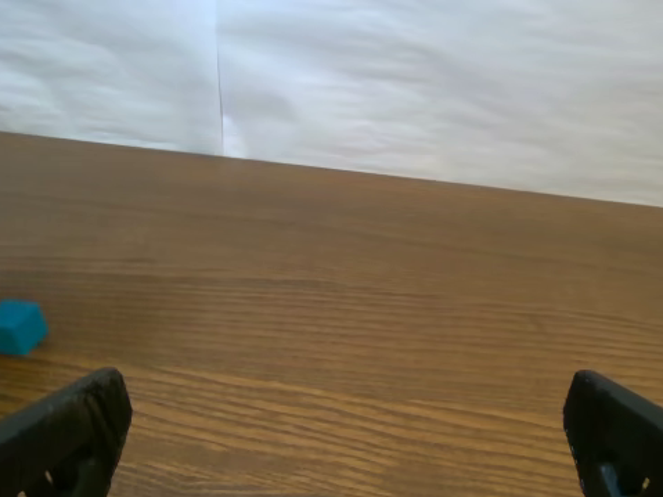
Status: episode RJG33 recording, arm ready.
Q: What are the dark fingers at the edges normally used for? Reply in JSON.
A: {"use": "gripping and holding objects"}
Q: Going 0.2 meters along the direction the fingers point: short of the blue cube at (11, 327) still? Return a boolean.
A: false
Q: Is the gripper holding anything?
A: No, there is nothing between its fingers.
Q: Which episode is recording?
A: The episode being recorded is RJG33.
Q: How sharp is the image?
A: Slightly soft and blurry
